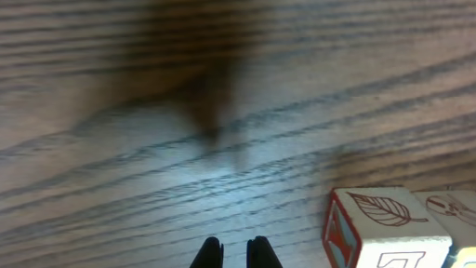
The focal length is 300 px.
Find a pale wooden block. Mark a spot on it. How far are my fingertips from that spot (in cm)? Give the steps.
Where the fingertips would meet: pixel (228, 252), depth: about 9.5 cm
Pale wooden block: pixel (386, 241), depth: about 9.7 cm
Ahead = object depth - fingertip depth = 9.7 - 9.5 = 0.2 cm
Right of the fingertips: about 5.1 cm
Down from the fingertips: about -0.3 cm
Distance = sqrt(ahead^2 + right^2 + down^2) = sqrt(0.2^2 + 5.1^2 + (-0.3)^2) = 5.1 cm
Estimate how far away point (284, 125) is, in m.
0.107
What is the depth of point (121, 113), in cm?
10.2
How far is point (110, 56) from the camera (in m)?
0.093
